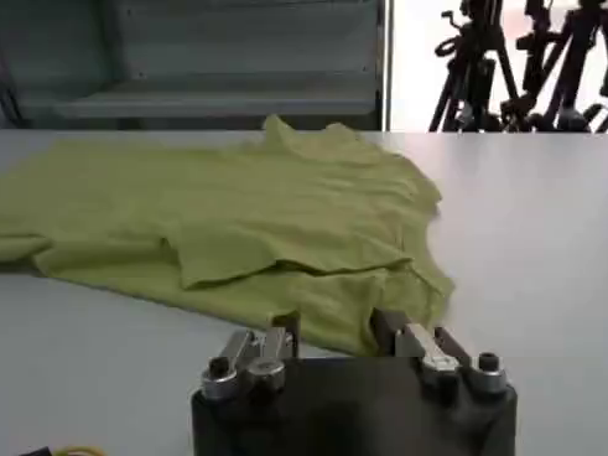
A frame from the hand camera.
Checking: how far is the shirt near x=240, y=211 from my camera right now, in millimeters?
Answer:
Looks like 377 mm.
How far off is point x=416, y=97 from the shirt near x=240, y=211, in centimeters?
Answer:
The distance is about 113.2 cm.
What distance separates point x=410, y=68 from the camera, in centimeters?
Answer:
Somewhere near 129.0 cm.
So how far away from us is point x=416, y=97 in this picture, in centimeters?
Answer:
133.8 cm or so.
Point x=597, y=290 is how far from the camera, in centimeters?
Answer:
24.7 cm, roughly.
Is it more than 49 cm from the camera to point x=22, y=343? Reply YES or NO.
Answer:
NO
